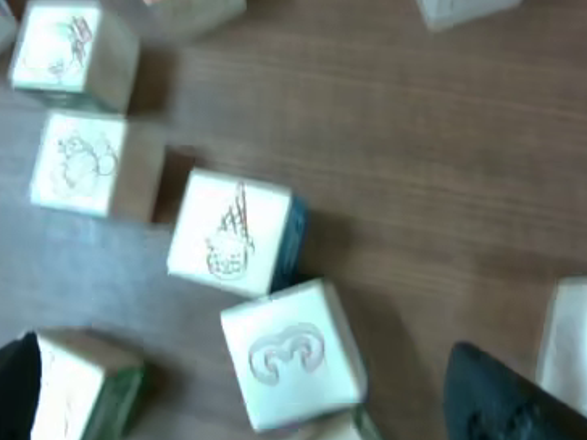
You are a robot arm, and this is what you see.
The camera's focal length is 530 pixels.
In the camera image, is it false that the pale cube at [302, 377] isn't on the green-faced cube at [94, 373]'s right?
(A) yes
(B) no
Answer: (A) yes
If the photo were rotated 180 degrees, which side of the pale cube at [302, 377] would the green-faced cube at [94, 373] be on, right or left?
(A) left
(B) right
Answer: (B) right
